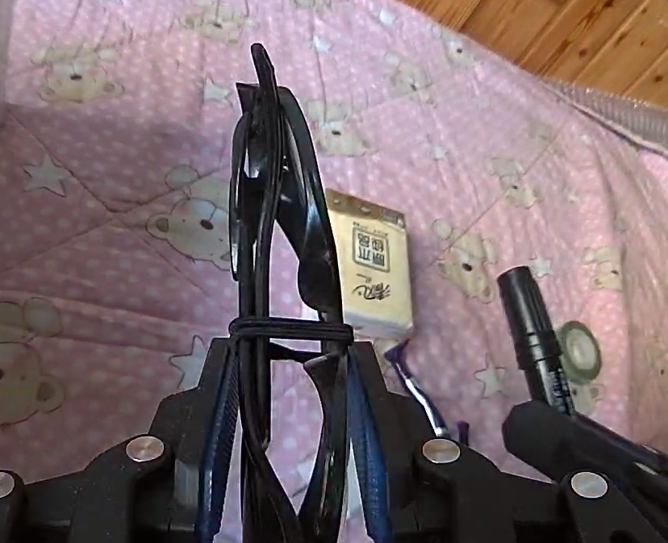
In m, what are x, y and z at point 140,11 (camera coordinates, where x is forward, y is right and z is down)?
(0.309, -0.139, -0.189)

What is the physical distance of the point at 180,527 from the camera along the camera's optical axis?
0.07m

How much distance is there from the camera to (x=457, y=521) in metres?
0.07

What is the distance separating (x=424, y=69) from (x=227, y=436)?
0.43 m

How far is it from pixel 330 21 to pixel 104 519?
1.448ft

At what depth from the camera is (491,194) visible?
38.8cm

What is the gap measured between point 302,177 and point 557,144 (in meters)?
0.48

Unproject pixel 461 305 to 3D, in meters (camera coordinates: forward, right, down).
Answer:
(0.309, 0.081, 0.022)

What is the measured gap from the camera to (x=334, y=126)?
0.34 meters

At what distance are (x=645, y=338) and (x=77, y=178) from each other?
479mm

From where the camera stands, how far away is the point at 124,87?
26.9 cm

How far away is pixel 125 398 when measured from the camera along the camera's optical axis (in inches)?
7.54

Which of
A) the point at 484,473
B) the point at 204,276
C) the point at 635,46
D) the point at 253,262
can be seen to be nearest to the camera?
the point at 484,473

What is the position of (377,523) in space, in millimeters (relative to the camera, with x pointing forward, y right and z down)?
(74, 8, 41)

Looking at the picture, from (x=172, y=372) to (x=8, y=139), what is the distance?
0.15m

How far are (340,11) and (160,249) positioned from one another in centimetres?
32.5

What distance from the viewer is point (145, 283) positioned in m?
0.22

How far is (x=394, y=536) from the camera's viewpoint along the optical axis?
0.07m

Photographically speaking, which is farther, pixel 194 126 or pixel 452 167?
pixel 452 167

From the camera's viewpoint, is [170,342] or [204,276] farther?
[204,276]

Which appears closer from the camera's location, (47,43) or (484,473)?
(484,473)

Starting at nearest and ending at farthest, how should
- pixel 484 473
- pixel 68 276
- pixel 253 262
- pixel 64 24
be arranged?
1. pixel 484 473
2. pixel 253 262
3. pixel 68 276
4. pixel 64 24

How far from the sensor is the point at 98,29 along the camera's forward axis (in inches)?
11.15
